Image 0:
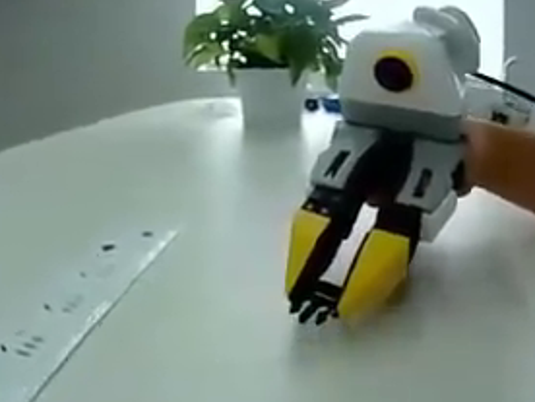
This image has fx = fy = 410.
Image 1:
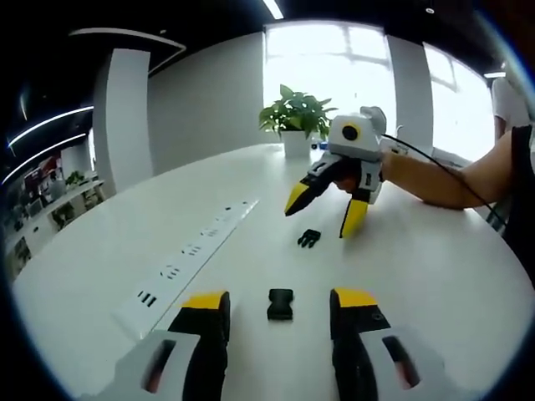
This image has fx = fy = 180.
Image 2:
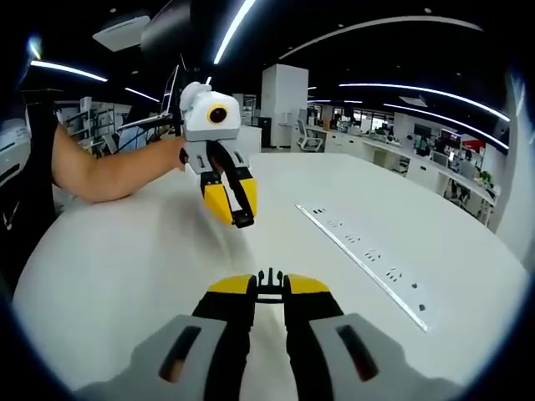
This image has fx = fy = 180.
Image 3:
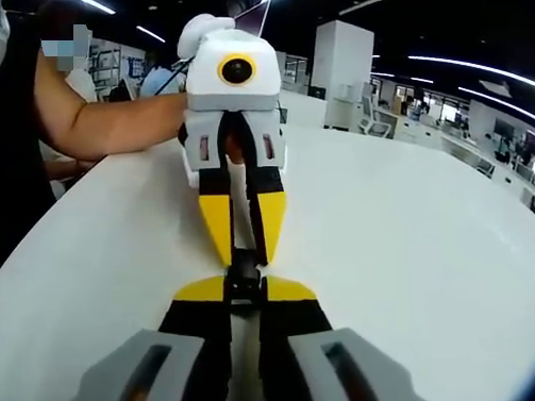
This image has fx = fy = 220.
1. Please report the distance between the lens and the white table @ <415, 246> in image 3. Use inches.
About 7.2 inches.
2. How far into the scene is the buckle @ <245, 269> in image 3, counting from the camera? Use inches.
About 5.4 inches.
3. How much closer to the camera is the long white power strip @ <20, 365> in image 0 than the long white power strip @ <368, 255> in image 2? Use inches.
1.3 inches.
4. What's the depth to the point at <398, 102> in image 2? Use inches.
About 145.9 inches.
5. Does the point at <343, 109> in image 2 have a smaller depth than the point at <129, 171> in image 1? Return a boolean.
False
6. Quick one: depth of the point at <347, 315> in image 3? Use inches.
About 4.7 inches.
